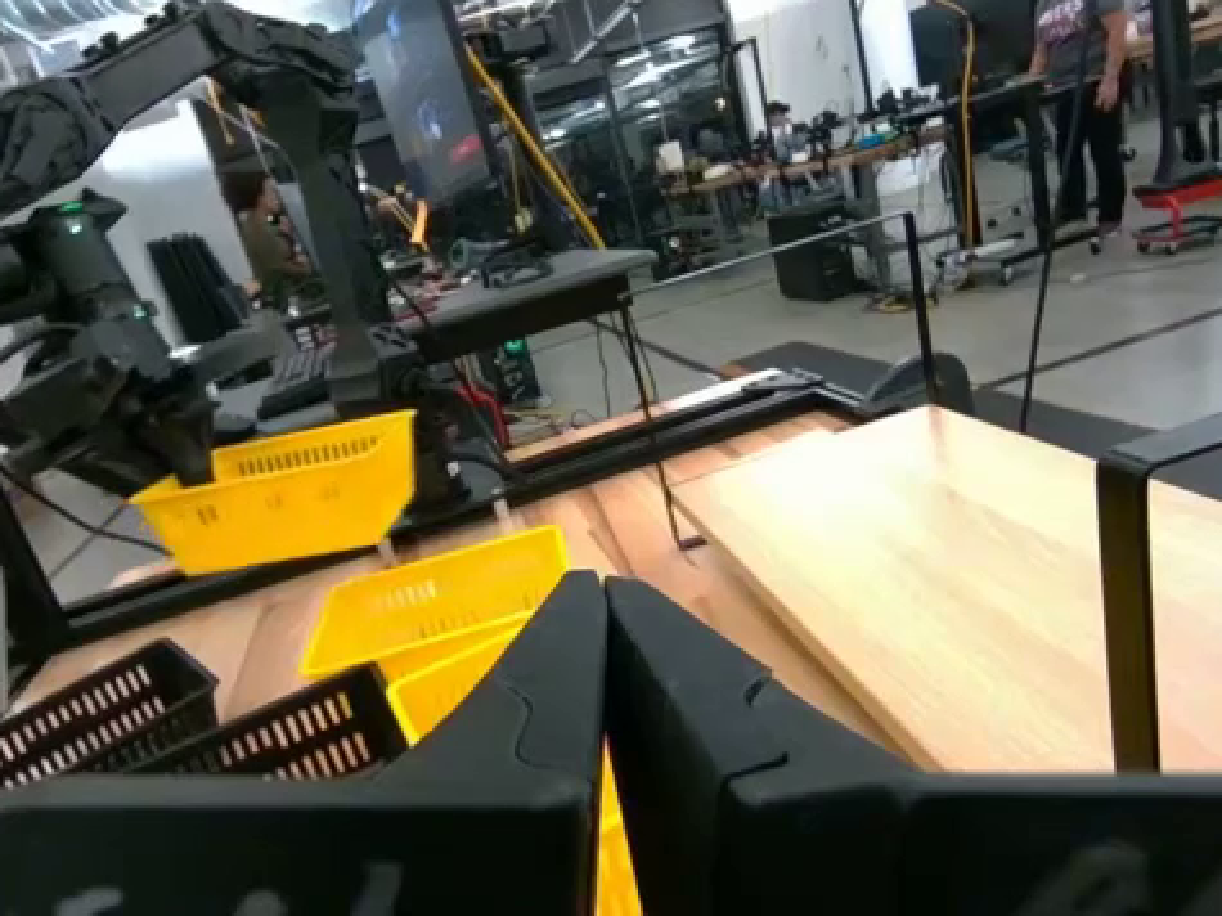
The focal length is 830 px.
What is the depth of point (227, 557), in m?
0.526
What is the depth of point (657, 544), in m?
0.601
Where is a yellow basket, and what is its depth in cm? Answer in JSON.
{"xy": [310, 492], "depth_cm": 51.9}
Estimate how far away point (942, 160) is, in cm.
378.8
